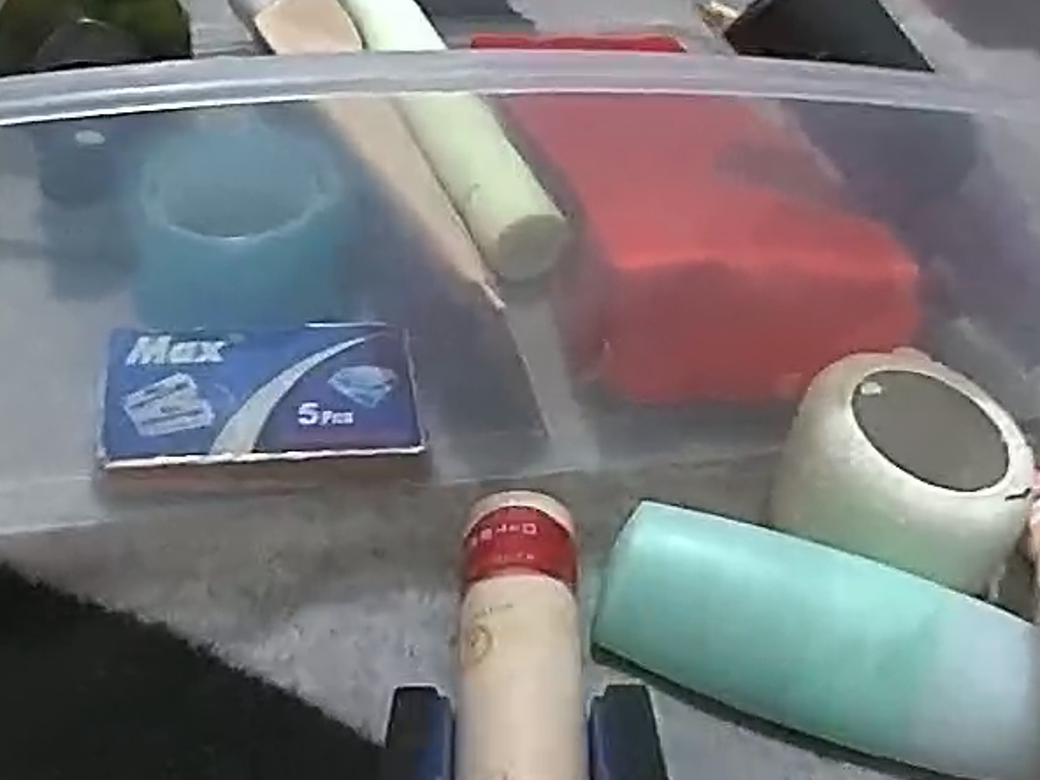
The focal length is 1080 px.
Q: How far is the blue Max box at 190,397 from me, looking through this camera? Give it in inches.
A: 5.2 inches
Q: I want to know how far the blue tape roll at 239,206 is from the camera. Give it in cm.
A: 11.1 centimeters
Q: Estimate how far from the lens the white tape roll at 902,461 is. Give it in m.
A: 0.150 meters
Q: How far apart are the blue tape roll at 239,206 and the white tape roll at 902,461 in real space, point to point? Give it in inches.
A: 3.8 inches
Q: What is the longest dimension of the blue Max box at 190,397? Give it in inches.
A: 1.6 inches
